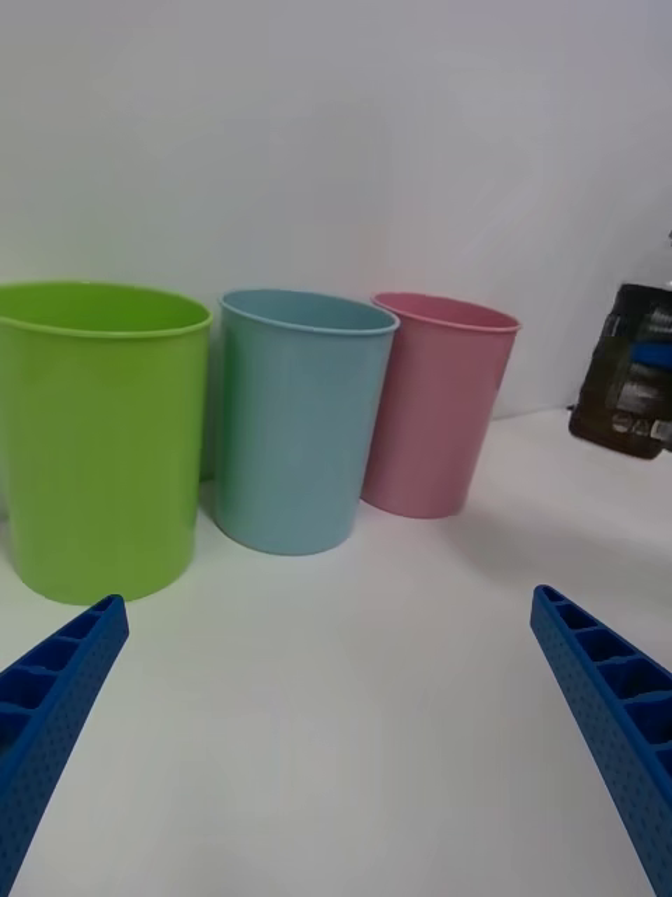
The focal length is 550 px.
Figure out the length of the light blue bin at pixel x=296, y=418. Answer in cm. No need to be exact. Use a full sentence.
The actual length of the light blue bin at pixel x=296, y=418 is close to 27 centimetres.
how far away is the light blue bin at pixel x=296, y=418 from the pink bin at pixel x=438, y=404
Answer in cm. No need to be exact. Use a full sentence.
The segment joining the pink bin at pixel x=438, y=404 and the light blue bin at pixel x=296, y=418 has a length of 18 centimetres.
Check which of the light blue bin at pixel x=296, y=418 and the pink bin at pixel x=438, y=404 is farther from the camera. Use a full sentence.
Of the light blue bin at pixel x=296, y=418 and the pink bin at pixel x=438, y=404, the more distant from the viewpoint is the pink bin.
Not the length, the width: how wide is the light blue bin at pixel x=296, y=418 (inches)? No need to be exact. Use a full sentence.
The breadth of the light blue bin at pixel x=296, y=418 is about 6 inches.
